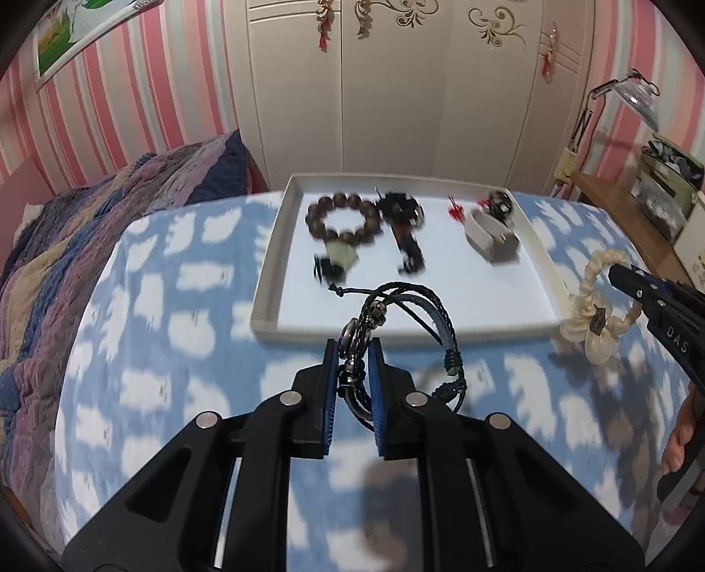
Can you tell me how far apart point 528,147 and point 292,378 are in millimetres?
1387

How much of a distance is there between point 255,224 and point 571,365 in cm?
42.7

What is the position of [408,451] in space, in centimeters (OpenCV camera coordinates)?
(1.5, 4.7, 6.3)

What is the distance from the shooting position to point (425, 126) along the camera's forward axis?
3.120ft

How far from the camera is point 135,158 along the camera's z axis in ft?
4.312

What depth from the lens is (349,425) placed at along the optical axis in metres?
0.196

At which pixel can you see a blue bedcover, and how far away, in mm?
[176,352], 224 mm

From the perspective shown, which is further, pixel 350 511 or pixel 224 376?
pixel 224 376

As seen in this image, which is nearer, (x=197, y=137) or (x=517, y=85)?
(x=517, y=85)

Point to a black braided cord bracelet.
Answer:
[398, 317]

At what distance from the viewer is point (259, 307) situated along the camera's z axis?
233mm

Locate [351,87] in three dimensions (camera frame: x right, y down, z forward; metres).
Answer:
(-0.001, -0.704, 0.808)

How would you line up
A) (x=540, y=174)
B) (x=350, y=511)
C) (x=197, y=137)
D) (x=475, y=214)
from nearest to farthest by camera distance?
(x=350, y=511), (x=475, y=214), (x=540, y=174), (x=197, y=137)

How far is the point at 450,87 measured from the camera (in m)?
0.812

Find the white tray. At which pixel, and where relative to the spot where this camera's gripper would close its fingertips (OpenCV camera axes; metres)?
(269, 281), offset (-0.082, -0.034, 0.131)

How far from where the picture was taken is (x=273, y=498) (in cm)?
4.0

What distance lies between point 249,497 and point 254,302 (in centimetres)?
19.8

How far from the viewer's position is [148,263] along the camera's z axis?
0.294m

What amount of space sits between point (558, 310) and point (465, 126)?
1.002m

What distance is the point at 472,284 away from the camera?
11.28 inches

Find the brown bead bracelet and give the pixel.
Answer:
(344, 219)
